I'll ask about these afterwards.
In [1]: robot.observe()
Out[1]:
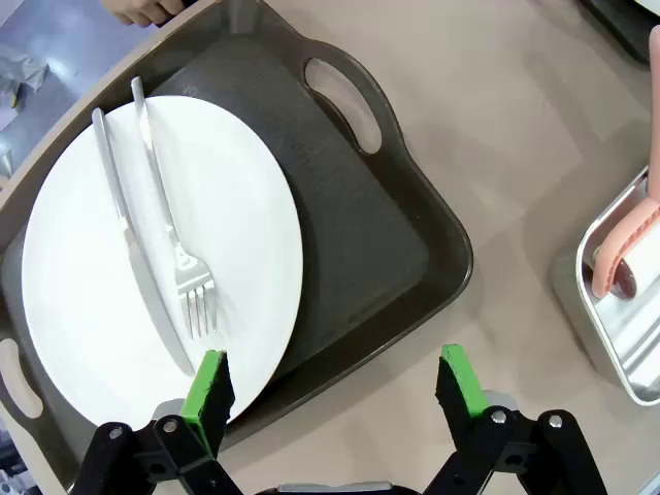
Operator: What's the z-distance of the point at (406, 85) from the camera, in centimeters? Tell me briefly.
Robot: Estimated at 25.2 cm.
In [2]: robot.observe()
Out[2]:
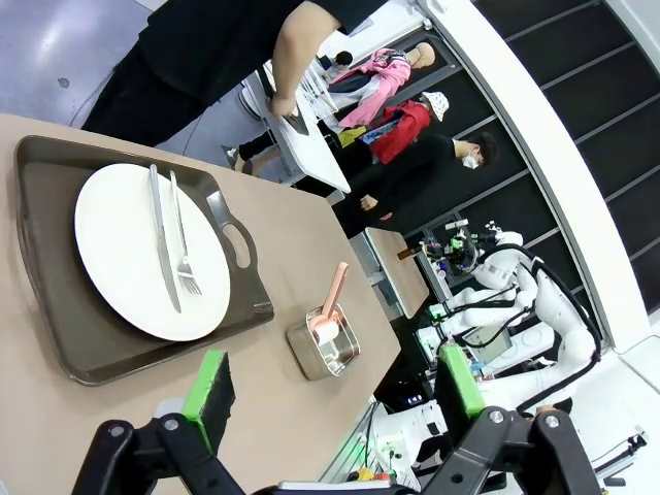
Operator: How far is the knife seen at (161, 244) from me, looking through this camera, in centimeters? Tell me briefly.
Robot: Looks like 46.3 cm.
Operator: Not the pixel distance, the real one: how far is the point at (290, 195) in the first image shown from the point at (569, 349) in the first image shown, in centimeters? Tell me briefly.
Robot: I'd say 21.7 cm.
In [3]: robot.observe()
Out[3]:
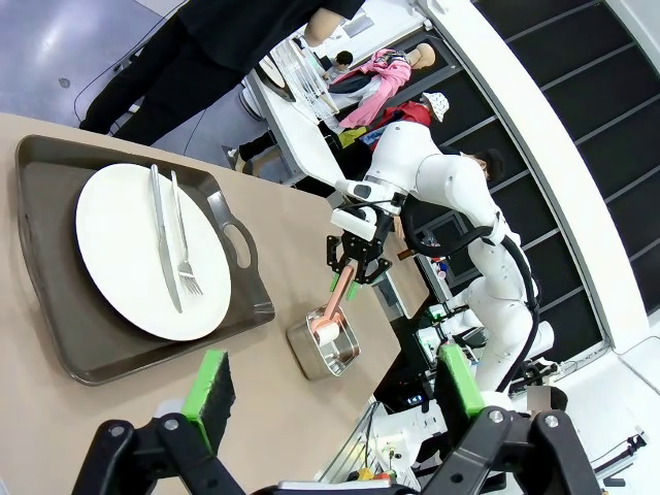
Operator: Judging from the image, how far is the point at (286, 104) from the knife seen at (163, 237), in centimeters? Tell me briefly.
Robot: About 126.4 cm apart.
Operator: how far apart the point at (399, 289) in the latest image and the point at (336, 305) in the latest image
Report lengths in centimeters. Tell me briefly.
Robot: ~152.1 cm
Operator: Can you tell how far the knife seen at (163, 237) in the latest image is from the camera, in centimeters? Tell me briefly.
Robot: Approximately 46.8 cm.
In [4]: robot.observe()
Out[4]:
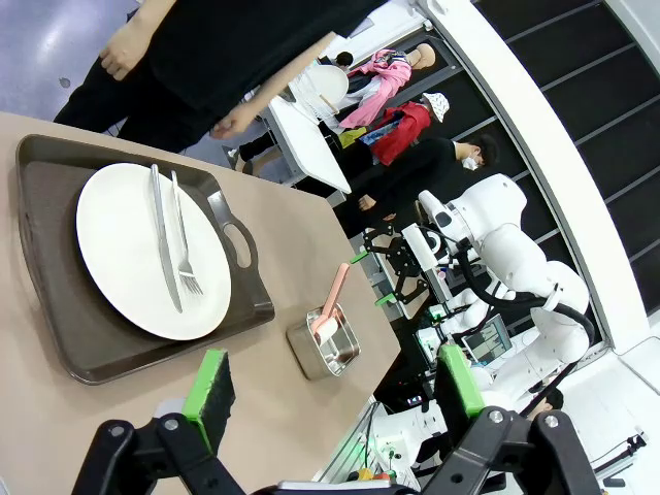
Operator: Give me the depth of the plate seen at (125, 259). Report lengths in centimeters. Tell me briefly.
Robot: 39.6 cm, roughly.
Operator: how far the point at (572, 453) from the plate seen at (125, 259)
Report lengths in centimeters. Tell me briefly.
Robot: 44.4 cm
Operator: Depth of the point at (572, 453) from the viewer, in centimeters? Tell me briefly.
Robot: Around 7.8 cm.
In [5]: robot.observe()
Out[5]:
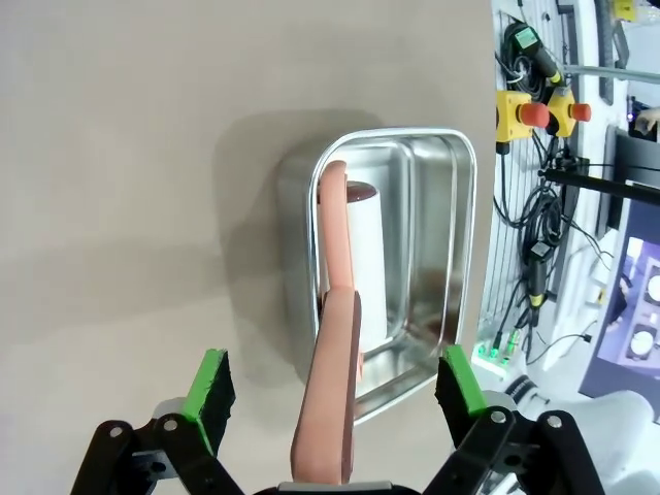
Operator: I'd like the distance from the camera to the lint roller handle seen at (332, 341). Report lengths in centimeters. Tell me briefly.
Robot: Around 15.0 cm.
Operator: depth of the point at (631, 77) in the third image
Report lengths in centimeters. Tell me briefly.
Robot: The camera is 282.1 cm from the point at (631, 77) in the third image.
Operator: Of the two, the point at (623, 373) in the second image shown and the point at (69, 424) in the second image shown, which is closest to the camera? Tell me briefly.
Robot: Going with the point at (69, 424) in the second image shown.
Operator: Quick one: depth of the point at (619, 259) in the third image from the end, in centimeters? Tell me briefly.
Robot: 313.5 cm.
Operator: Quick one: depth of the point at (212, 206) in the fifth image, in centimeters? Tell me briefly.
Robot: The camera is 20.0 cm from the point at (212, 206) in the fifth image.
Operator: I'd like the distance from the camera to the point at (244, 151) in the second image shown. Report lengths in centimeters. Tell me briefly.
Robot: Estimated at 286.0 cm.
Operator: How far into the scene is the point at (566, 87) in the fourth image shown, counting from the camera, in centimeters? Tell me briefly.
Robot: Somewhere near 317.3 cm.
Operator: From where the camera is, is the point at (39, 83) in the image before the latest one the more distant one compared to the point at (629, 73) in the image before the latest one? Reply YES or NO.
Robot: NO
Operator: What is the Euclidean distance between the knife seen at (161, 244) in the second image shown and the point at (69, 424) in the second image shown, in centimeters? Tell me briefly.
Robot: My estimate is 26.6 cm.
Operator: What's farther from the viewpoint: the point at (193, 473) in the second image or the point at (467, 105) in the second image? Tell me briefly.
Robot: The point at (467, 105) in the second image, I'd say.
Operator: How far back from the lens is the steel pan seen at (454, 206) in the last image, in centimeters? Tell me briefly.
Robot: About 24.6 cm.
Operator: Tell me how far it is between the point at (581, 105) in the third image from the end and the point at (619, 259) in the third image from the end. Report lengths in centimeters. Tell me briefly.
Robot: approx 168.3 cm
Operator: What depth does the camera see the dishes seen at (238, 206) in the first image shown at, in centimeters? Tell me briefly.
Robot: 23.7 cm, roughly.
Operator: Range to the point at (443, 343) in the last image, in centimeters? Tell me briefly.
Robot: Roughly 27.7 cm from the viewpoint.
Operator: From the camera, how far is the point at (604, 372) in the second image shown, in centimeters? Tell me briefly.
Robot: It's about 308.5 cm away.
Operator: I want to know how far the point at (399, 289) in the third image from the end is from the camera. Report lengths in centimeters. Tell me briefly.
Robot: Its depth is about 216.9 cm.
